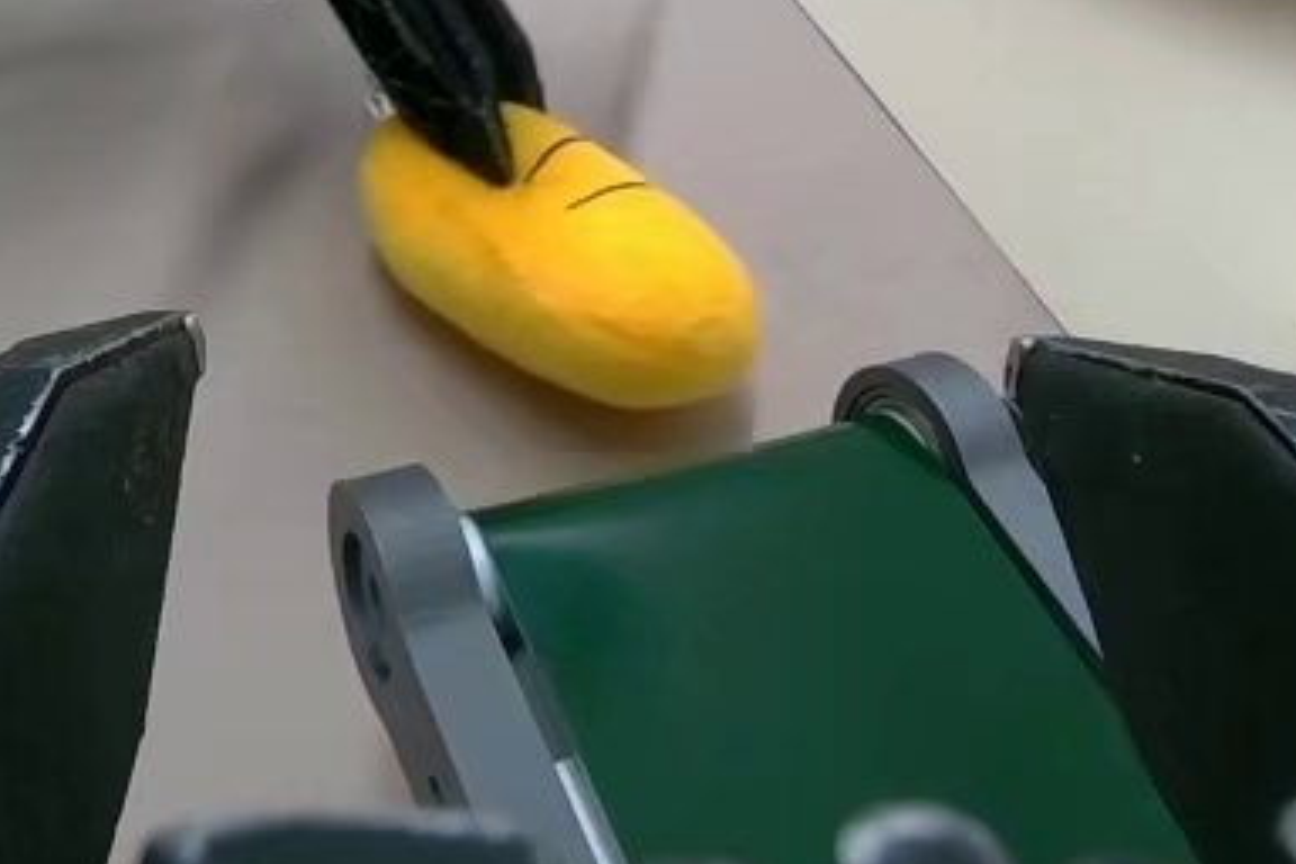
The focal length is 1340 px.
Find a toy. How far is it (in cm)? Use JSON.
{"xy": [572, 271], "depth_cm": 27.3}
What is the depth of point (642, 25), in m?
0.43
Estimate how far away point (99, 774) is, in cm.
7.6
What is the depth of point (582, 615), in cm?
19.5
